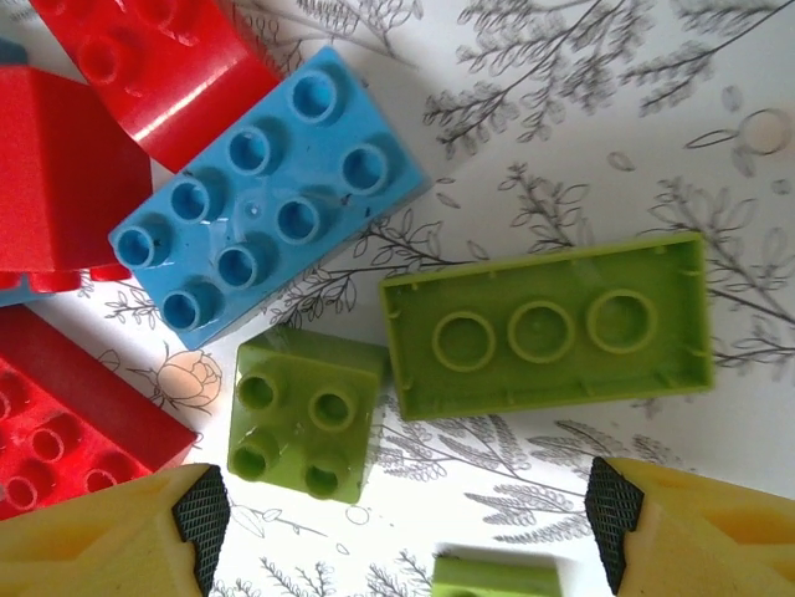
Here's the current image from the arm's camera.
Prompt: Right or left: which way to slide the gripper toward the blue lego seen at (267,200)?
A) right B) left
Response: B) left

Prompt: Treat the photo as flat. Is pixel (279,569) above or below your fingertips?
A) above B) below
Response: B) below

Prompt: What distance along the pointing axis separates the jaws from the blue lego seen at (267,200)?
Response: 1 in

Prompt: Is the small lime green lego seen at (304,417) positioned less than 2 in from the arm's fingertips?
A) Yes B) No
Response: A) Yes

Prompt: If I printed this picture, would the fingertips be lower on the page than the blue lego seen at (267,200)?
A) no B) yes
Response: B) yes

